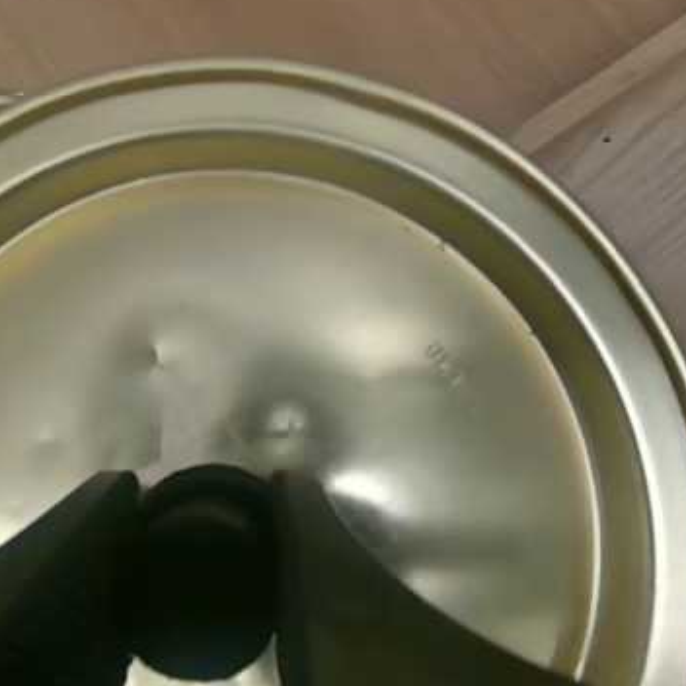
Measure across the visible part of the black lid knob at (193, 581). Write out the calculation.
Physical span ~ 3.0 cm
Opposite edges: (193, 468), (193, 681)
Apparent span = 681 - 468 = 213 px
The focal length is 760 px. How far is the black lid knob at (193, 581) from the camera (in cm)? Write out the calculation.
Depth = focal length * physical span / apparent span = 760 * 3.0 / 213 = 10.7 cm
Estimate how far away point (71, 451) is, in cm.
14.1
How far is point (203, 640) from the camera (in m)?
0.108
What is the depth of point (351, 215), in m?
0.143
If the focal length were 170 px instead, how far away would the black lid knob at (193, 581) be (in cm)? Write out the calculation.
Depth = focal length * physical span / apparent span = 170 * 3.0 / 213 = 2.4 cm
